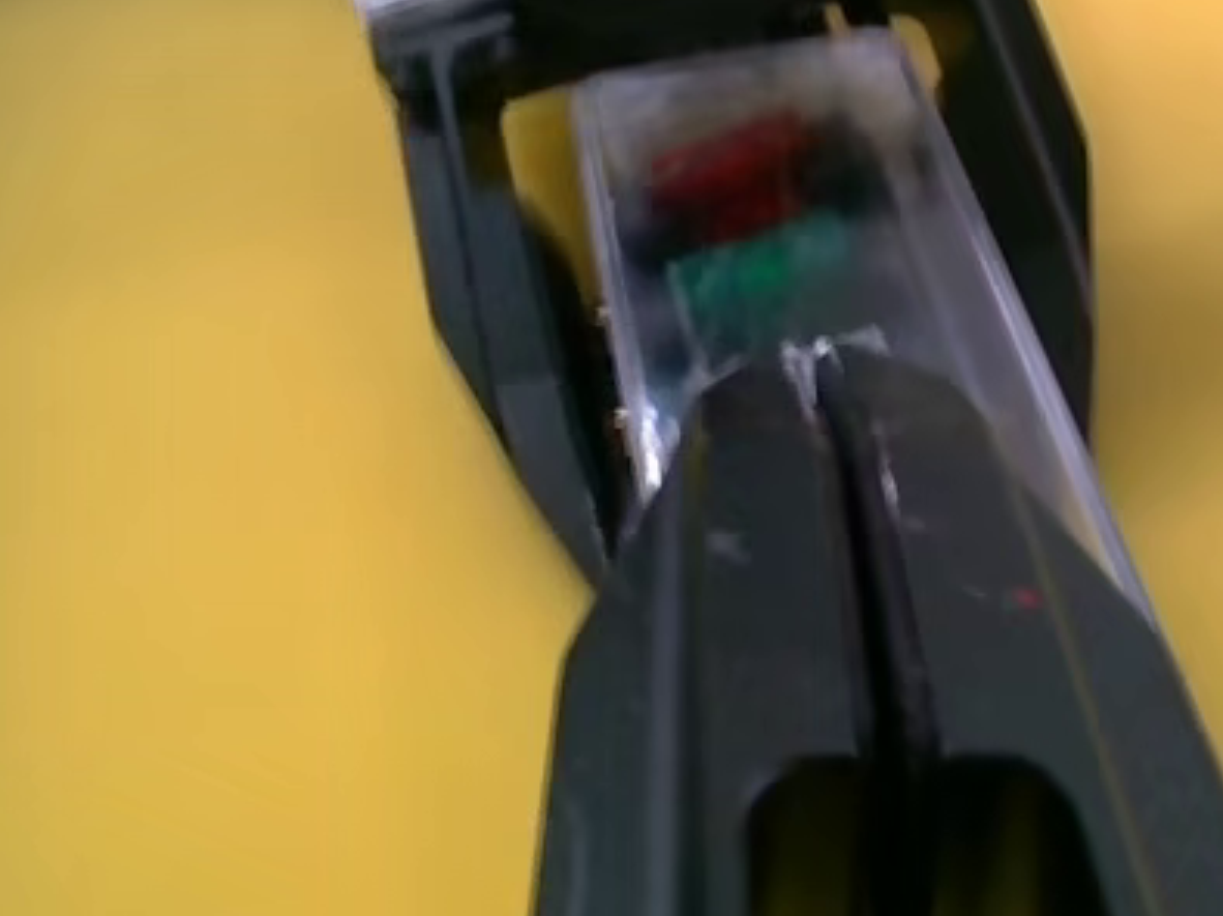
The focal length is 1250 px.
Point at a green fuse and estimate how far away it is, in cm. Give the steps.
Pixel: (752, 293)
Edge pixels: (688, 316), (844, 264)
Apparent size = √((844 - 688)² + (316 - 264)²) = 164 px
Real size ≈ 1.6 cm
Depth = focal length · real size / apparent size = 1250 · 1.6 / 164 = 12.2 cm
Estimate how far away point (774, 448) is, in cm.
7.4
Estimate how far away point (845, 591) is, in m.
0.07
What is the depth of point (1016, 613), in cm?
6.4
